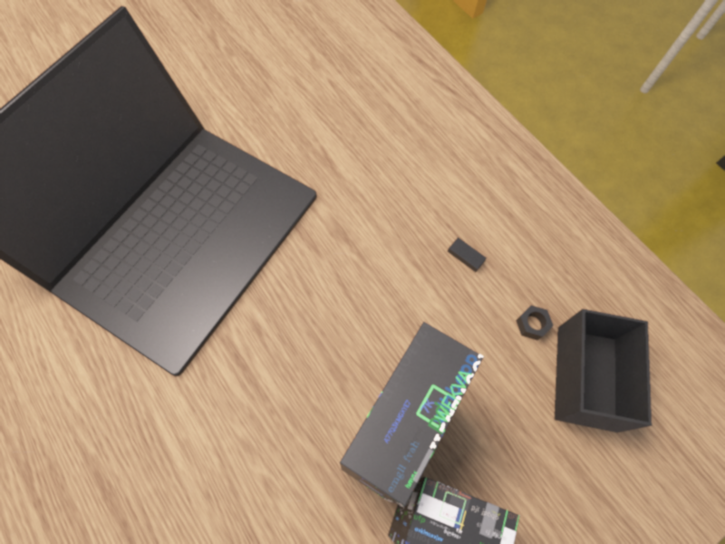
The direct distance between the bin at (604, 372) and the block at (467, 255) works out to 23.3cm.
Checking the spot at pixel (174, 70) against the bin at (604, 372), the one with less depth is the bin at (604, 372).
The photo places the block at (467, 255) at a depth of 69.7cm.
From the viewpoint of this photo, the nut at (540, 316) is 66.8cm away.
Straight-line distance, the spot at pixel (174, 70) to the laptop at (135, 198): 25.8cm.
The actual distance between the spot at pixel (540, 365) and the nut at (540, 316) is close to 6.5cm.
As the crow flies, the spot at pixel (295, 250) to the spot at pixel (700, 211) is 143.8cm.
Behind the spot at pixel (53, 248), at a greater camera distance, sits the spot at pixel (700, 211), by 91.6cm.
